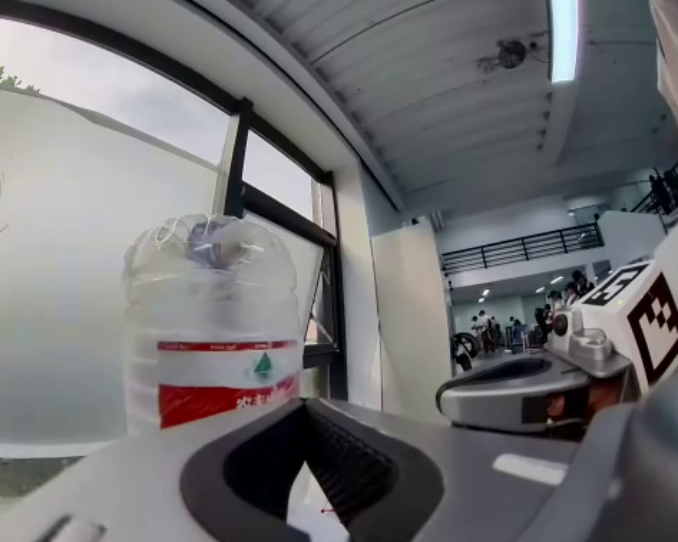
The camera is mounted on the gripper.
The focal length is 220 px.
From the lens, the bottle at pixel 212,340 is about 178 millimetres away.
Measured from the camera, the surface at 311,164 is 1760 millimetres away.
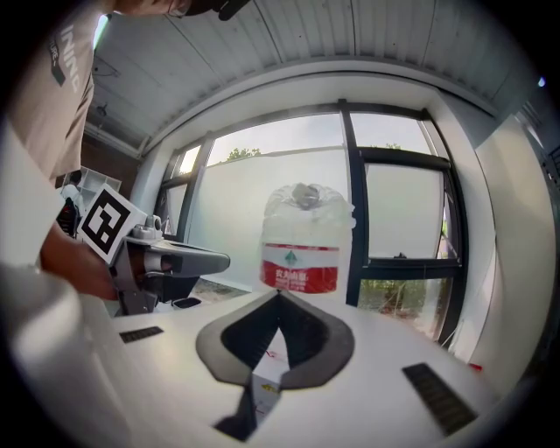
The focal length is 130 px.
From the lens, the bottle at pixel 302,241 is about 269 millimetres away.
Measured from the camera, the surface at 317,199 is 285 millimetres away.
